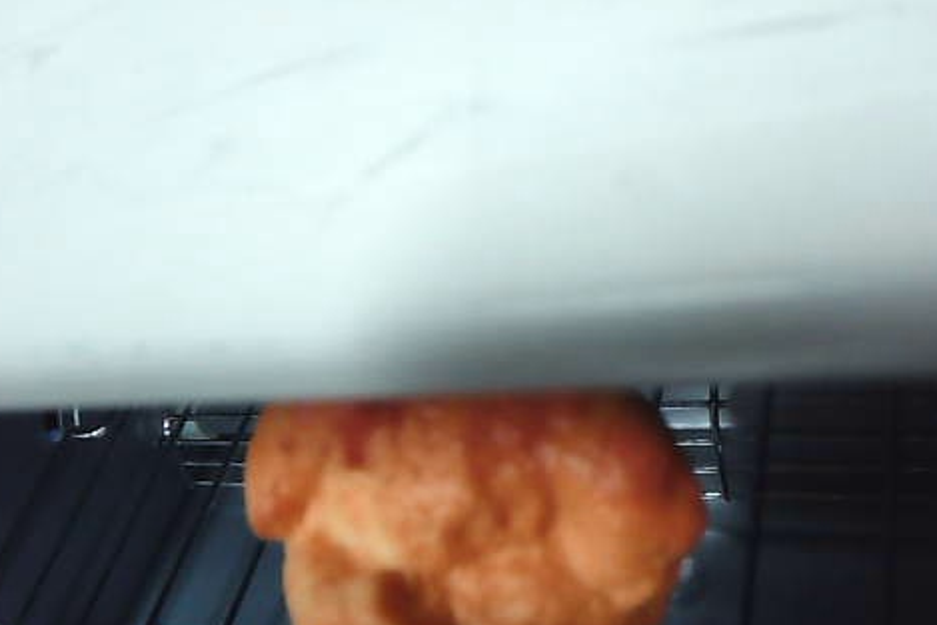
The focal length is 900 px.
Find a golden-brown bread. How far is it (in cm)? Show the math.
Position in the image: (486, 546)
Edge pixels: (290, 609), (668, 595)
Size in the image = √((668 - 290)² + (609 - 595)²) = 378 px
True size ≈ 3.7 cm
Distance from the camera = focal length · true size / size in the image = 900 · 3.7 / 378 = 8.8 cm
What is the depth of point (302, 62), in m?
0.080
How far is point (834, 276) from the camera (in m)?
0.047
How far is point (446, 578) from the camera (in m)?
0.084
